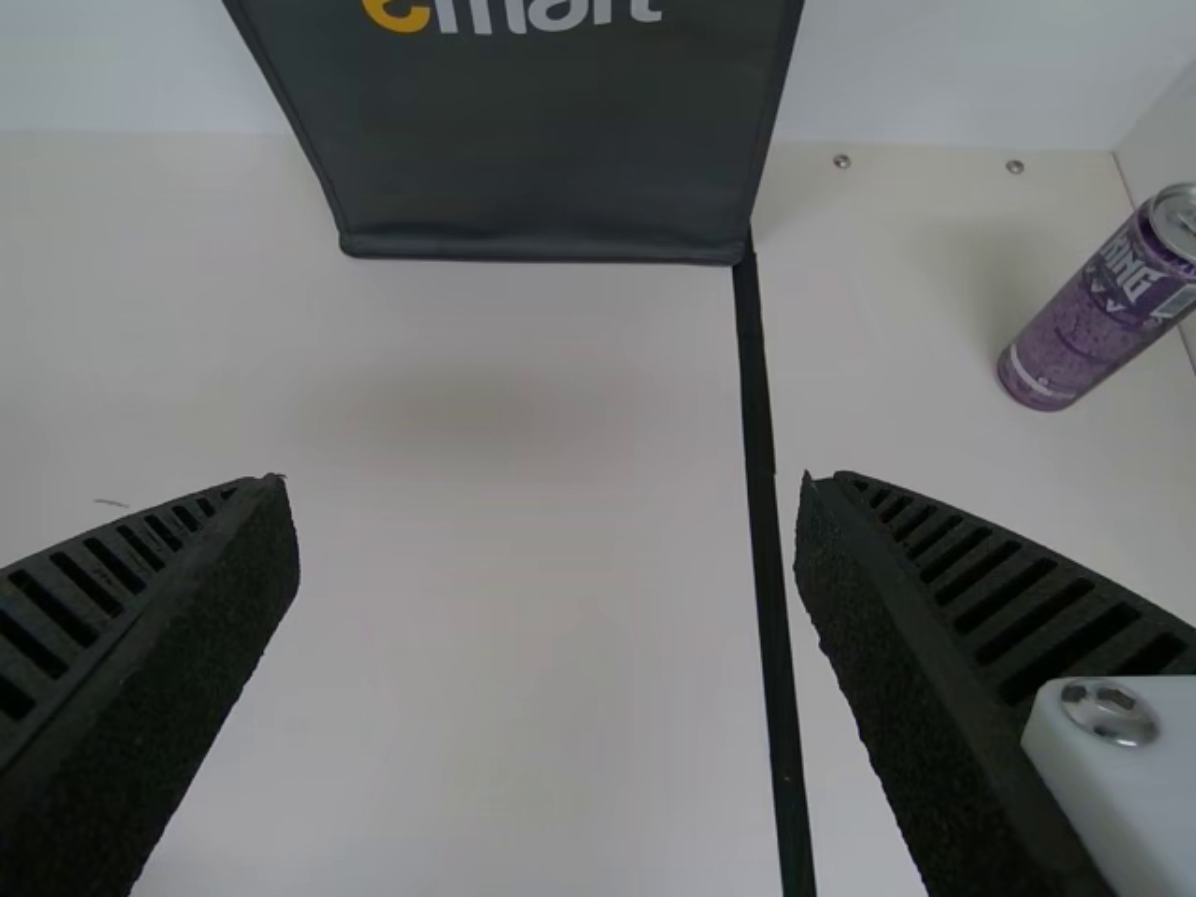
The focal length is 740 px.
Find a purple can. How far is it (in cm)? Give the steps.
Pixel: (1131, 294)
Opposite edges: (1082, 269), (1153, 340)
Span in pixels = √((1153 − 1082)² + (340 − 269)²) = 100 px
Physical span ≈ 5.6 cm
Distance from the camera = focal length × physical span ÷ span in pixels = 740 × 5.6 ÷ 100 = 41.4 cm
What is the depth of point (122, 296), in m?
0.519
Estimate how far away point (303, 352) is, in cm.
50.3
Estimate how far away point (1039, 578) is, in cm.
8.3
